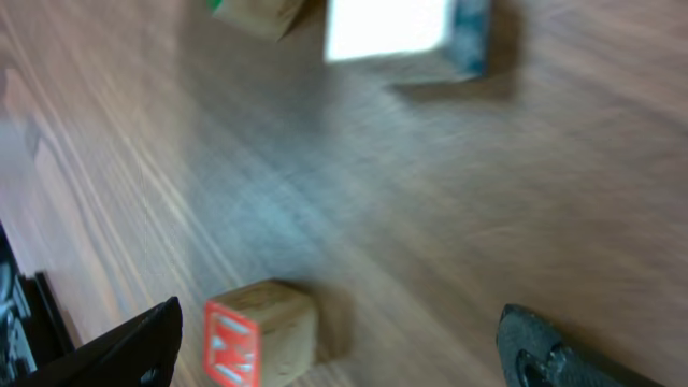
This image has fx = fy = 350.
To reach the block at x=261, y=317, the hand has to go left.
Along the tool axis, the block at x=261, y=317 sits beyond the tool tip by 0.017 m.
